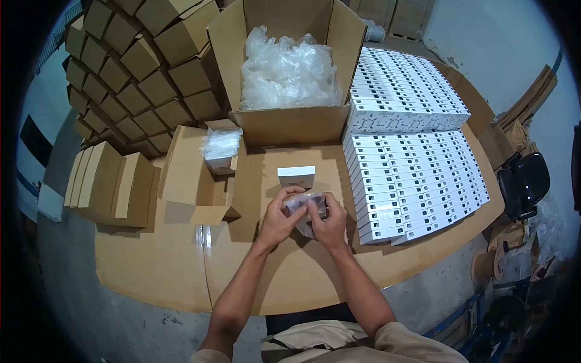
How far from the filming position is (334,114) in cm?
45.0

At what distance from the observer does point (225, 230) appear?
41.8 centimetres

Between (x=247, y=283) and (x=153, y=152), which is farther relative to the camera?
(x=153, y=152)

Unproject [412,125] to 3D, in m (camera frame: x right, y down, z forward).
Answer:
(0.330, -0.132, 0.477)

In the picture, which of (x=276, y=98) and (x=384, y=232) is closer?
(x=384, y=232)

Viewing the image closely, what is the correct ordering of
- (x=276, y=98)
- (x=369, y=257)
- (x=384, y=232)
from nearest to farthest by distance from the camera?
(x=384, y=232)
(x=369, y=257)
(x=276, y=98)

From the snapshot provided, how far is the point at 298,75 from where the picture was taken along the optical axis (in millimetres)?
480

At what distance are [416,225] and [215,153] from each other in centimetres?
50.3

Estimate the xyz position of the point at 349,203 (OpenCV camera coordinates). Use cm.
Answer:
(12.2, 9.0, 47.3)

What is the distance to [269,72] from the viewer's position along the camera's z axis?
1.546 feet

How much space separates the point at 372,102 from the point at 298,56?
0.24 metres

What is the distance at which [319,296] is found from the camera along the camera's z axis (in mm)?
350

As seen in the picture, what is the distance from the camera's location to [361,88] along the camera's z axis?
1.470 ft

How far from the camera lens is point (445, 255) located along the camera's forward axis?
0.41 m

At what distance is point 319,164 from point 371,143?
0.509ft

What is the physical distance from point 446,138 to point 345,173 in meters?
0.40

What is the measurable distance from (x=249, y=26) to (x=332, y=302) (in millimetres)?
783

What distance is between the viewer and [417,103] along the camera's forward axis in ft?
1.46

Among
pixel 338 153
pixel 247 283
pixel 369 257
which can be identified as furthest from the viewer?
pixel 338 153

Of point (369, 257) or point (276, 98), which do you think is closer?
point (369, 257)

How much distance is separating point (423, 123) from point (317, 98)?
13.12 inches

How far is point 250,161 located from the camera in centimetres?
51.6

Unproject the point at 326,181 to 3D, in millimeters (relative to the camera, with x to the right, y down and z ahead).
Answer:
(63, 32, 494)
